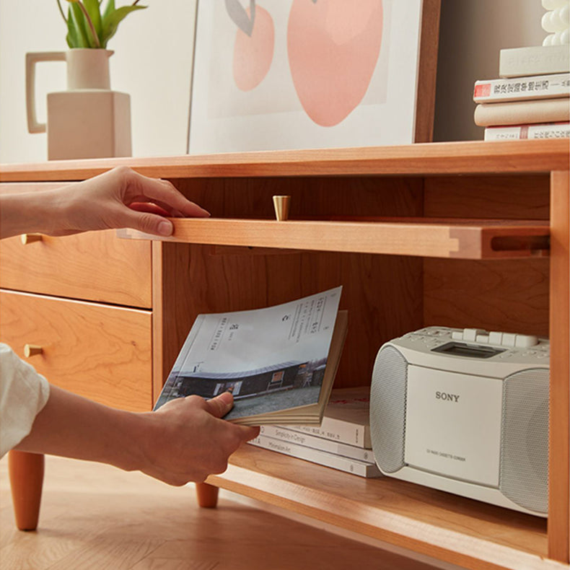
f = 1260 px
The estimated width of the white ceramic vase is 0.16m.
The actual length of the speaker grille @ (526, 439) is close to 0.13m.
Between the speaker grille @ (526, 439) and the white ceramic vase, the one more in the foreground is the speaker grille.
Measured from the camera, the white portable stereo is 1.27m away.
